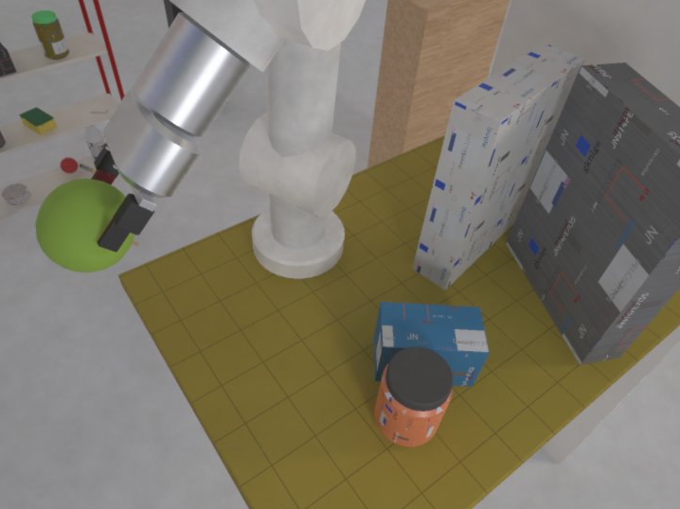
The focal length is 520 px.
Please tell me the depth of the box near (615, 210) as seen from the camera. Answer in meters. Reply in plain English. Depth: 0.572 meters.
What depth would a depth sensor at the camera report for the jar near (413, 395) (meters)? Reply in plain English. Close to 0.515 meters.
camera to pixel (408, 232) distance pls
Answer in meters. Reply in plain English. Roughly 0.816 meters from the viewpoint.
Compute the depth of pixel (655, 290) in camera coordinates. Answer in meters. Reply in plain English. 0.565 meters.
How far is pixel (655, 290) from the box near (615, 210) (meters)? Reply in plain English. Around 0.097 meters, point to point.
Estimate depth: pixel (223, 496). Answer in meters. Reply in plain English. The camera is 1.206 meters from pixel (223, 496).
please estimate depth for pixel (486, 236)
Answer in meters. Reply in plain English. I'd say 0.749 meters.
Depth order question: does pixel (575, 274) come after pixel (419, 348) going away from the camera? Yes.
